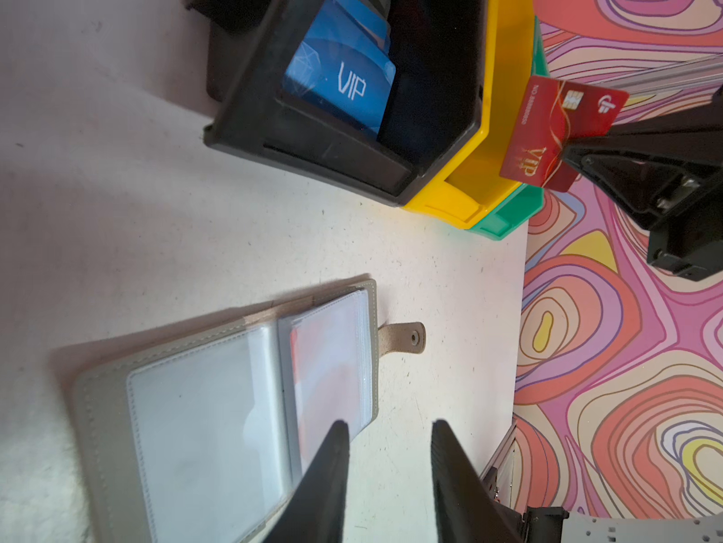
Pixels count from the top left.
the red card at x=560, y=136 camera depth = 18.7 cm
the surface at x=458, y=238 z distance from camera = 34.9 cm
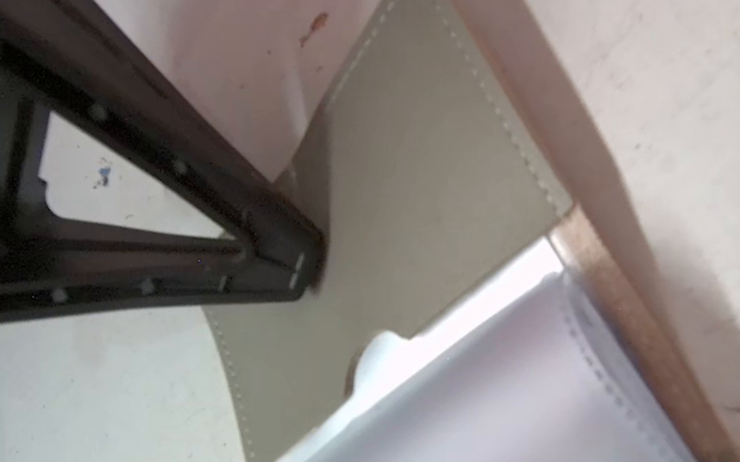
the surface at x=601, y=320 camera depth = 8.4 cm
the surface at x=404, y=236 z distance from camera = 11.8 cm
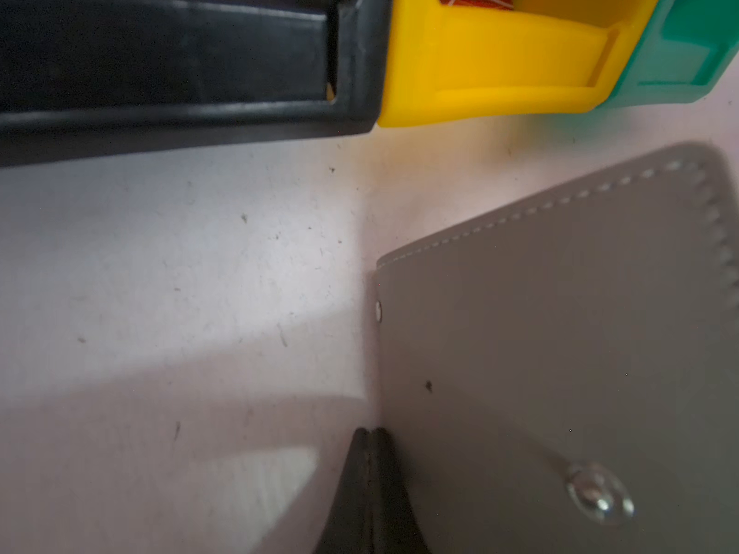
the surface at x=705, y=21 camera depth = 16.5 cm
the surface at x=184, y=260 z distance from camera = 9.0 cm
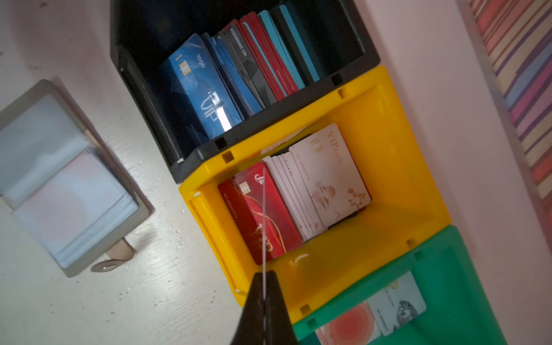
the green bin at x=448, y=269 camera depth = 14.5 cm
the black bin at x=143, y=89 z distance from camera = 15.9 cm
